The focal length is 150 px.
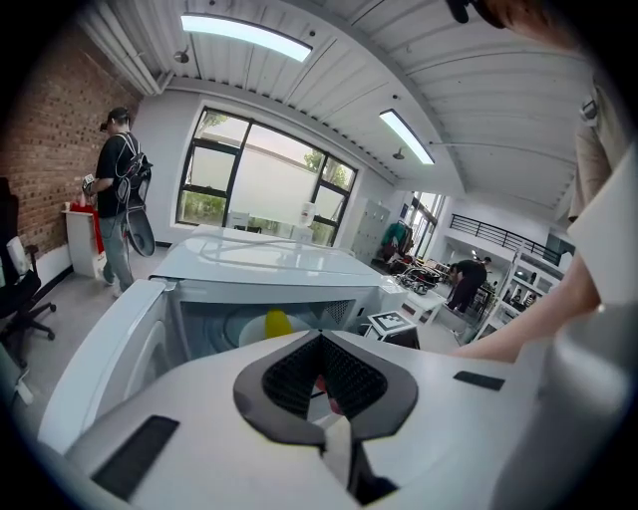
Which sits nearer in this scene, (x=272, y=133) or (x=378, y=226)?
(x=272, y=133)

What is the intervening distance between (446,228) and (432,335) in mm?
5299

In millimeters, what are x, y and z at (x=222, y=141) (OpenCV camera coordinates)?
(-1716, -2084, 2055)

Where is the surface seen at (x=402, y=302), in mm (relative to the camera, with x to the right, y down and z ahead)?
(199, 107, 322)

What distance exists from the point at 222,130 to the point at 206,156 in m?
0.556

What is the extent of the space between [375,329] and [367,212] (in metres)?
3.327

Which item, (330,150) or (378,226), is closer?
(330,150)

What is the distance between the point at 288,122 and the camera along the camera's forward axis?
2.165 metres

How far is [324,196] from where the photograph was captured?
3402mm

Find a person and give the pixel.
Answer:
[120,198]

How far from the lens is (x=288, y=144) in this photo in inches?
102.22

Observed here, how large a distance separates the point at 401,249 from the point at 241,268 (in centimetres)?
485.6

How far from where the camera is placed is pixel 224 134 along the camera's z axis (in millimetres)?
2016

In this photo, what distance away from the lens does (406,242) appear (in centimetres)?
419.6

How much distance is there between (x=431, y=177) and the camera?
8.941ft

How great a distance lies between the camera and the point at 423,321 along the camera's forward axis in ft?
7.366

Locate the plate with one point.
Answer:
(245, 335)

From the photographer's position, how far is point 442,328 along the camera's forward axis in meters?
2.234

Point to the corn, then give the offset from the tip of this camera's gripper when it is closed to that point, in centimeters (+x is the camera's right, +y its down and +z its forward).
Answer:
(277, 322), offset (-8.7, 7.4, 16.7)

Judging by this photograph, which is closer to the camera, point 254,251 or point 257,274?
point 257,274
